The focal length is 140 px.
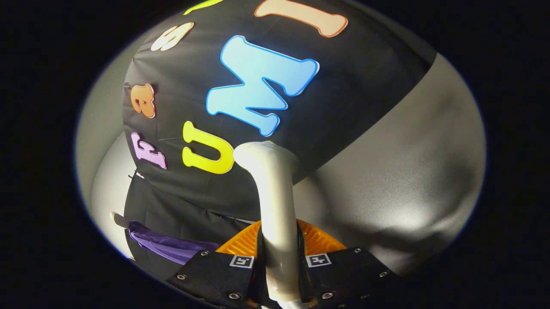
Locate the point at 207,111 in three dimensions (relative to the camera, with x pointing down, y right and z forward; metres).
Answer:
(-0.227, -0.295, 0.485)

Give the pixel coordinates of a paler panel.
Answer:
(103, 128)

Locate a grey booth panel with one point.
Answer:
[408,180]

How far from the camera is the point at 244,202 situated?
898 millimetres

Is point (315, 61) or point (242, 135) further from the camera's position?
point (242, 135)

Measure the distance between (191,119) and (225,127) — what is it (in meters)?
0.176

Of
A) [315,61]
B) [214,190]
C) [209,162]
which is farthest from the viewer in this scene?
[214,190]

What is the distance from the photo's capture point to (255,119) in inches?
19.97

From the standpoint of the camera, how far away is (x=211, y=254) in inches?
2.38

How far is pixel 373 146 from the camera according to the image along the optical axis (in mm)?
176

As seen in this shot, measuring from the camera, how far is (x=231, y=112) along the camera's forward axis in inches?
19.20

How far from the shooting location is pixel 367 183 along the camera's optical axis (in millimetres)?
164

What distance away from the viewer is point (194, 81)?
1.243 ft

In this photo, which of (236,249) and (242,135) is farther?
(242,135)

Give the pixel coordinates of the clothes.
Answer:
(167,246)

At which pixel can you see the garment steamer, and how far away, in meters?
(275, 206), 0.111 meters

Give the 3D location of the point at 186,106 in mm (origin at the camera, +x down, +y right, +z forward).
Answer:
(-262, -400, 462)

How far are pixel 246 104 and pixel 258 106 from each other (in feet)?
0.149

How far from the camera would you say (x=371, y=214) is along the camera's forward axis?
0.138 m

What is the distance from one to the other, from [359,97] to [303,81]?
0.696ft

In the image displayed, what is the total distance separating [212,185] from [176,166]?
0.925 ft
